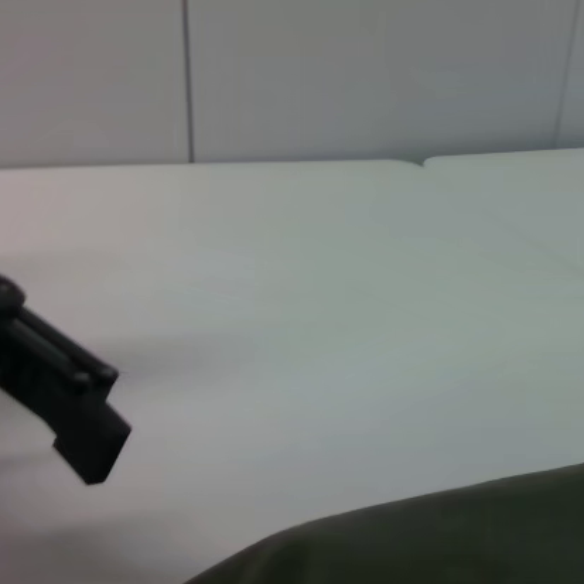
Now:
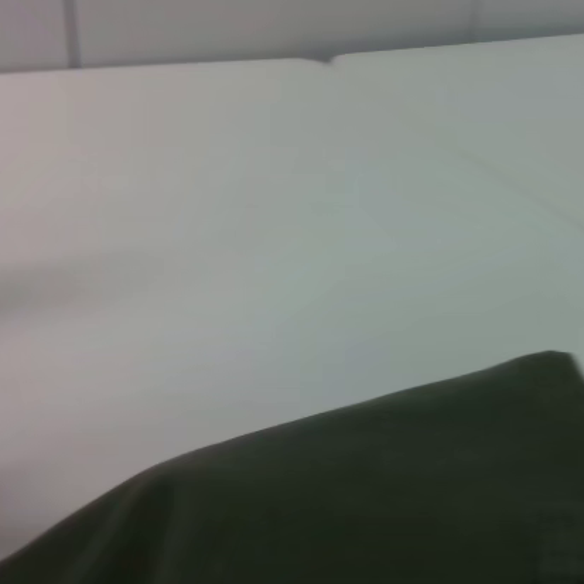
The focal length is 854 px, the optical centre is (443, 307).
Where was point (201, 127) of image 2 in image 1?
[304, 221]
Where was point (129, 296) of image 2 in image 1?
[242, 376]
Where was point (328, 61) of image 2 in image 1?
[419, 163]
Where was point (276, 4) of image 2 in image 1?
[375, 110]
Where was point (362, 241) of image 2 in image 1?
[455, 333]
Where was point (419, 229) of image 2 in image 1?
[508, 324]
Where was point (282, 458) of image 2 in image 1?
[397, 537]
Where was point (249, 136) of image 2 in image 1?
[348, 230]
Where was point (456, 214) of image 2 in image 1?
[543, 311]
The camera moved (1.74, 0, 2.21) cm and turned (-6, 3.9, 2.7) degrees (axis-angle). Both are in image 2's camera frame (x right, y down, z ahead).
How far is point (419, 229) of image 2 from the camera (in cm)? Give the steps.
Match in image 1: (508, 324)
Lens distortion: small
Corrected for the turn = (508, 324) rotated by (6, -3.9, -2.7) degrees = (448, 233)
Disparity in x = 448 - 419 = 29 px
Pixels from centre = 448 - 443 = 5 px
Depth = (focal length * move right - pixels from centre * move ahead) / disparity = (854 * 1.74 - 5 * 2.21) / 29 = (1485.96 - 11.05) / 29 = 1474.91 / 29 = 50.9 cm
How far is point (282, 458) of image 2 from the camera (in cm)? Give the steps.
Match in image 1: (397, 537)
Lens distortion: small
Corrected for the turn = (397, 537) rotated by (6, -3.9, -2.7) degrees = (349, 448)
Disparity in x = 349 - 282 = 67 px
Pixels from centre = 349 - 443 = -94 px
Depth = (focal length * move right - pixels from centre * move ahead) / disparity = (854 * 1.74 - (-94) * 2.21) / 67 = (1485.96 - (-207.74)) / 67 = 1693.7 / 67 = 25.3 cm
